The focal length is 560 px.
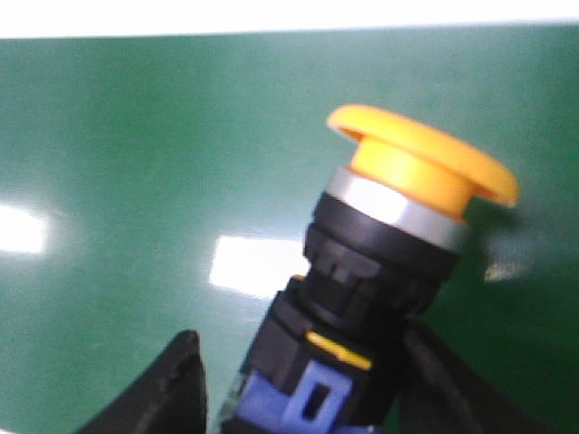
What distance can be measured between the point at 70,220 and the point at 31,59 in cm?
6.9

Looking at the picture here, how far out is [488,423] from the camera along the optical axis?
7.7 cm

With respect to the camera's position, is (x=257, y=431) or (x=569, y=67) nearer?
(x=257, y=431)

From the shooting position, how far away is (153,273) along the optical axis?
196 mm

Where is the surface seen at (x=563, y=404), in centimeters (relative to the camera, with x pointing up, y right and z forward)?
(-4.9, 7.2, 14.8)

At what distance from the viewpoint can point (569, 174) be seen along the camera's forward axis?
154 millimetres

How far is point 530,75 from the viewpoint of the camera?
161 millimetres

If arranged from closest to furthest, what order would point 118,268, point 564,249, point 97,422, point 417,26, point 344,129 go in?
1. point 97,422
2. point 344,129
3. point 564,249
4. point 417,26
5. point 118,268

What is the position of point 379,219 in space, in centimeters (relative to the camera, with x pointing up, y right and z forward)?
(0.0, 1.6, 9.7)

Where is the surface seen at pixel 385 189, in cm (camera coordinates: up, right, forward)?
(0.5, 1.7, 9.8)

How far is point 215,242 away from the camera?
0.621 ft

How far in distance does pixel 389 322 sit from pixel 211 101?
0.12 m

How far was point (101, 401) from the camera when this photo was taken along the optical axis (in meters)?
0.20

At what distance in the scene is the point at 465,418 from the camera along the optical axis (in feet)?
0.26

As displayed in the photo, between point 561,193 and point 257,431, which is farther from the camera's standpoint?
point 561,193

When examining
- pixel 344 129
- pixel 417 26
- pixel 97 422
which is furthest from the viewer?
pixel 417 26

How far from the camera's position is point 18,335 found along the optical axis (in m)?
0.21

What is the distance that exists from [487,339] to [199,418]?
102 mm

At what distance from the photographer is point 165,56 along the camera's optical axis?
206 mm

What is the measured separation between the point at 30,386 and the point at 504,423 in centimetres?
18.2

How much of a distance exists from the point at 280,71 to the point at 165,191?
0.06 metres

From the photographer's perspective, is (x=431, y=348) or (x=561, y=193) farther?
(x=561, y=193)

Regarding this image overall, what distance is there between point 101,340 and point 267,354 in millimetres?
120
